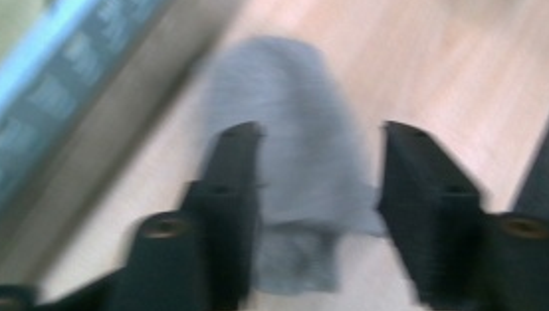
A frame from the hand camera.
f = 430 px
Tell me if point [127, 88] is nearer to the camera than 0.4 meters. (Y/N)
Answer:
Y
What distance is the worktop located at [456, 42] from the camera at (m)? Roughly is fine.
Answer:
About 0.22 meters
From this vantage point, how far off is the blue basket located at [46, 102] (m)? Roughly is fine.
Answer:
About 0.13 meters
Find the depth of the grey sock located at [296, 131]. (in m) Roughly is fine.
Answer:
About 0.18 meters
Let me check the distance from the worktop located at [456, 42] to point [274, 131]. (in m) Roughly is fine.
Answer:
About 0.11 meters
